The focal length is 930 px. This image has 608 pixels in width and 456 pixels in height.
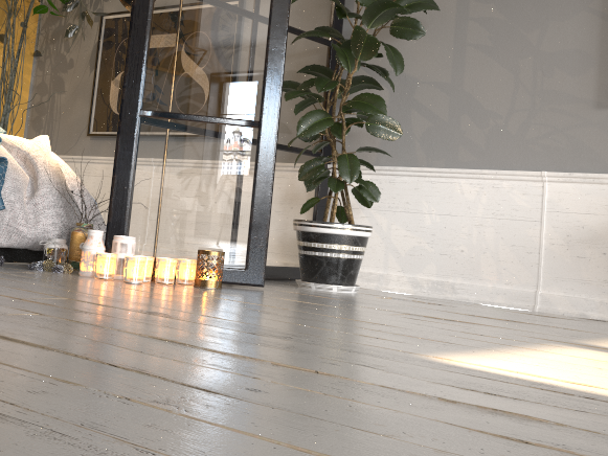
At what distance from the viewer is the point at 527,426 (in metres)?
1.38

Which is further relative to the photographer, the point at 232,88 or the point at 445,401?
the point at 232,88

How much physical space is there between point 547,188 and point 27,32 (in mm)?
3956

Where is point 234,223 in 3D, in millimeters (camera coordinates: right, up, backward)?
(-278, 21, -3734)

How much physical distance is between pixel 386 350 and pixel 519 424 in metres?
0.74

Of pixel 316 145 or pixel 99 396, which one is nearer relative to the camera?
pixel 99 396

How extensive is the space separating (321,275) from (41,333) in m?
2.27

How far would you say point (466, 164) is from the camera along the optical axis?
4.28 meters

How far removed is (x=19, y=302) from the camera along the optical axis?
2414 millimetres

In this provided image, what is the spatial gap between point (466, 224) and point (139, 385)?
3029 millimetres

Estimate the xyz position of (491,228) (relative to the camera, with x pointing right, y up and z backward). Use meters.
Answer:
(0.84, 0.00, -4.19)

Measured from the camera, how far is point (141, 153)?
12.1ft

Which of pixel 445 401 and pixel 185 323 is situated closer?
pixel 445 401

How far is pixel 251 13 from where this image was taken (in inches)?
147

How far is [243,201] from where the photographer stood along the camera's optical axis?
12.3ft

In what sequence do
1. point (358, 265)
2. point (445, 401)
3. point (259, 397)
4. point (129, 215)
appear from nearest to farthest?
1. point (259, 397)
2. point (445, 401)
3. point (129, 215)
4. point (358, 265)

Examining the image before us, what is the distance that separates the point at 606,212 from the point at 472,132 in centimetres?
72

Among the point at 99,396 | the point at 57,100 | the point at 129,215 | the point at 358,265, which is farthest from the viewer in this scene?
the point at 57,100

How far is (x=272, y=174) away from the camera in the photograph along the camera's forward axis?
374 centimetres

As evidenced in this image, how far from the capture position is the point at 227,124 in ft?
12.2

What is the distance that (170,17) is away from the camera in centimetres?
370

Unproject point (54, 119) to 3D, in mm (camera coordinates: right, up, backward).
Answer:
(-1690, 733, -6217)

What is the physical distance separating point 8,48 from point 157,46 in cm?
243
